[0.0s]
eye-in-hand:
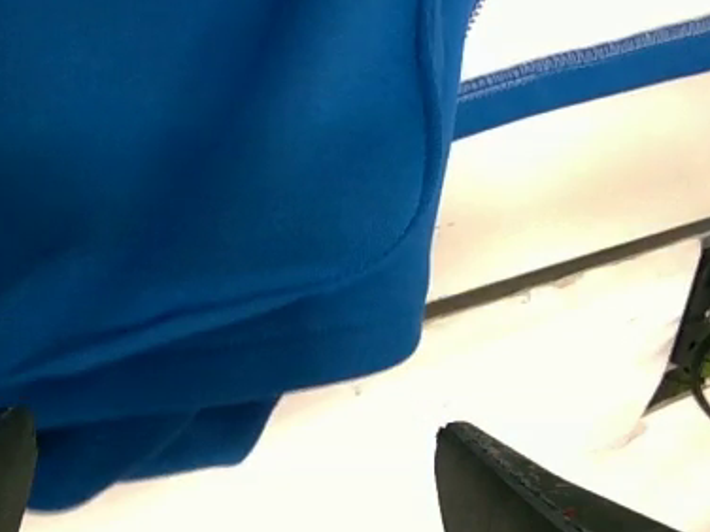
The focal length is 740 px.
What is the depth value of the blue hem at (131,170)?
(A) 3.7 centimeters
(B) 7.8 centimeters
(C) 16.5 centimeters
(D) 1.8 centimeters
C

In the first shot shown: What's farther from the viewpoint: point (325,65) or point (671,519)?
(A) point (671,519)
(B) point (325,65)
A

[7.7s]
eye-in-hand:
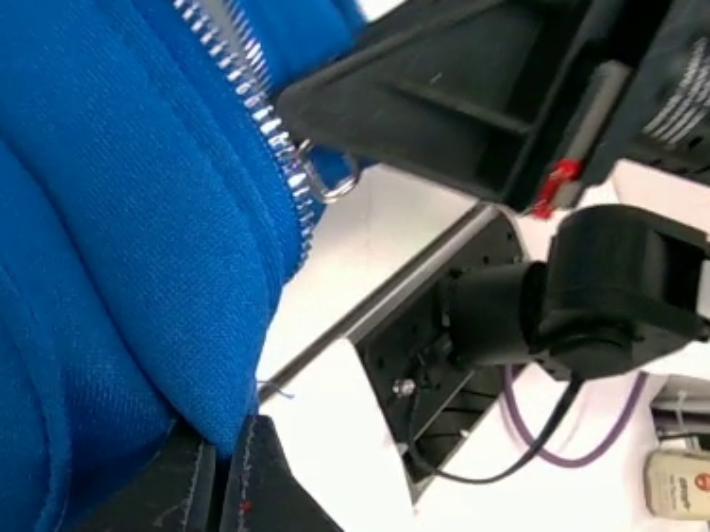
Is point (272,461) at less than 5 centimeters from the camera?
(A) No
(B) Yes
A

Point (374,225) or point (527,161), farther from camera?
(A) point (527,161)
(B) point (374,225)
B

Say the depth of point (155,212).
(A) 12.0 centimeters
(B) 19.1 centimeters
A

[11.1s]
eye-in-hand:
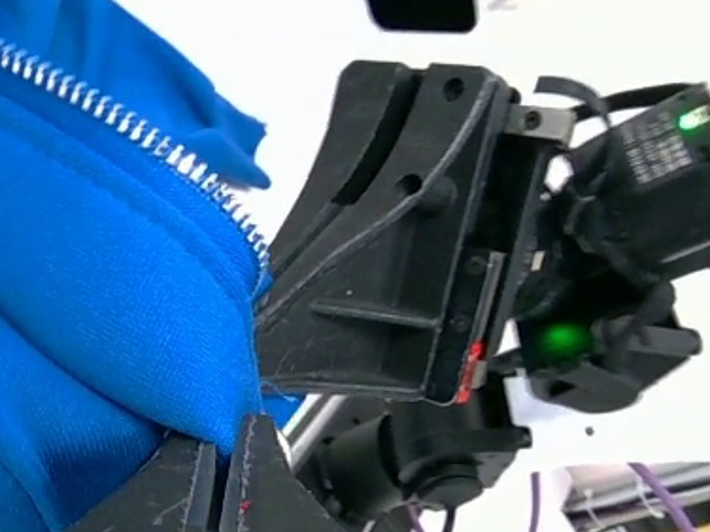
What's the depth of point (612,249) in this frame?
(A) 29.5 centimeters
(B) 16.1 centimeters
A

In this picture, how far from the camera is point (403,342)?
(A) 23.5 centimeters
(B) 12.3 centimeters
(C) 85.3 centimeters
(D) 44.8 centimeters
A

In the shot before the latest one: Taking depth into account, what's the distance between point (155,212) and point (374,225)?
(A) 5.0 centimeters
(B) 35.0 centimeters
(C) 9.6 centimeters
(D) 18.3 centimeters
B

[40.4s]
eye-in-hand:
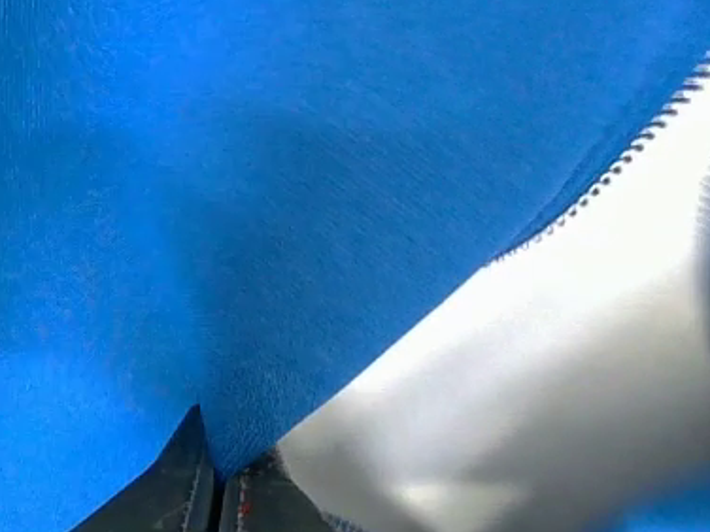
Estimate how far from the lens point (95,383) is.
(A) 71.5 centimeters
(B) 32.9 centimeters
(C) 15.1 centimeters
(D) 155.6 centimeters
C

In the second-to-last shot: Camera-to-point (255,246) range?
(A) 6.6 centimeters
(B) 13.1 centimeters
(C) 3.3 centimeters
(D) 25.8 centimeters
B

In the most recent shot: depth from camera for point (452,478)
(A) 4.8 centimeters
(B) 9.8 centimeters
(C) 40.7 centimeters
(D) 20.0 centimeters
D

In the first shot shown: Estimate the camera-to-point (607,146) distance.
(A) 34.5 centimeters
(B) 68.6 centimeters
A

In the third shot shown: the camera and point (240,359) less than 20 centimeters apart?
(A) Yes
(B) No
A

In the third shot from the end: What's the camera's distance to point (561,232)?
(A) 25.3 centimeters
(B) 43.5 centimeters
B

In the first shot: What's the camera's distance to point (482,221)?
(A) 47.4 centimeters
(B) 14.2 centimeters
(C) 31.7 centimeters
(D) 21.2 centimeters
C

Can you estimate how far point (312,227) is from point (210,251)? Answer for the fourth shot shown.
2.0 centimeters

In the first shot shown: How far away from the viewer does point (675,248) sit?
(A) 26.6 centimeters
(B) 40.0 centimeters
B

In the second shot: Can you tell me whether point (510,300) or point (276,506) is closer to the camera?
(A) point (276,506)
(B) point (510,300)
A

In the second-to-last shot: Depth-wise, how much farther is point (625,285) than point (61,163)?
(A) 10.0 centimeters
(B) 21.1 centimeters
B

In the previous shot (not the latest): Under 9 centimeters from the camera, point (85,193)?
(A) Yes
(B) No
B

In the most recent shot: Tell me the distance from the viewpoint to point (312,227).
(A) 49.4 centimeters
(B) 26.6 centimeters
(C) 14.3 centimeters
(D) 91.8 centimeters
C

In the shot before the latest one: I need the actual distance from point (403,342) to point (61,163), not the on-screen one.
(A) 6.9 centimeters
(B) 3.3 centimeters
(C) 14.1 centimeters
C

